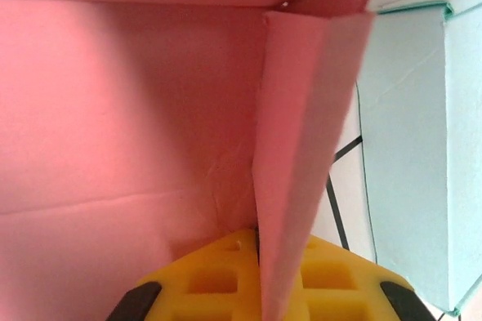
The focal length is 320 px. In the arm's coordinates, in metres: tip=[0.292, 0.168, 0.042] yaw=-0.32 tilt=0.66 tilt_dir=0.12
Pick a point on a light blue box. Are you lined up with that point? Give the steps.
Light blue box: pixel (442, 76)
Spot straight below the gripper: (228, 217)
Gap right in the image ≈ 0.072 m
Gap up in the image ≈ 0.046 m
Image right, in the arm's axes = (cos(yaw), sin(yaw)) = (cos(-0.32), sin(-0.32)) = (0.949, -0.315)
Image up, in the arm's axes = (-sin(yaw), cos(yaw)) = (0.315, 0.949)
Move = gap right × image right + gap up × image up = 0.072 × (0.949, -0.315) + 0.046 × (0.315, 0.949) = (0.083, 0.021) m
Goal = tip + move = (0.292, 0.168) + (0.083, 0.021) = (0.375, 0.189) m
Distance to move = √(0.083² + 0.021²) = 0.086 m
Lined up (within 0.02 m)? 0.086 ≥ 0.02, so no
